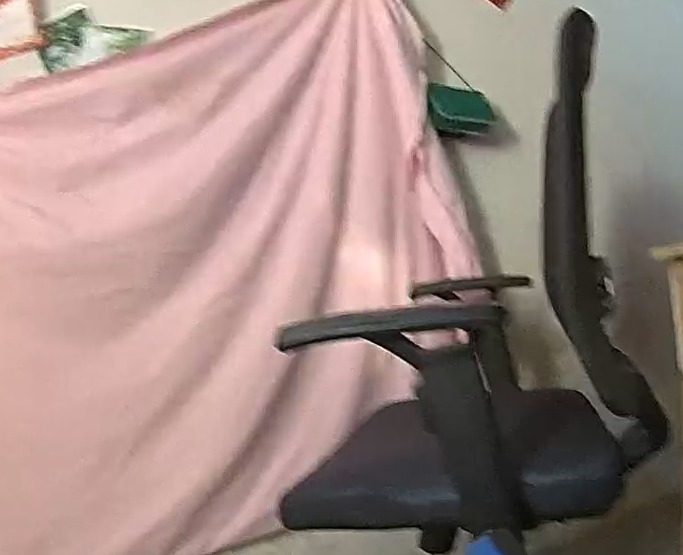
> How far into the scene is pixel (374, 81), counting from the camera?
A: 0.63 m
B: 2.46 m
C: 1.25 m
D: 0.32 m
C
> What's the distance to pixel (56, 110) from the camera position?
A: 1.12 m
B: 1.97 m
A
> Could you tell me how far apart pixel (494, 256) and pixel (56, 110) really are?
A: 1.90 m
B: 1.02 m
B
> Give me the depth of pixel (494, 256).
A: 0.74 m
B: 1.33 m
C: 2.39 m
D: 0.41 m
B
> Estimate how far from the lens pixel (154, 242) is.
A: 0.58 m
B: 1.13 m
B
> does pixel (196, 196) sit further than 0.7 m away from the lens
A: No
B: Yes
B
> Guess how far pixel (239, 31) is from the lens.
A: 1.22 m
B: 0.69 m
A
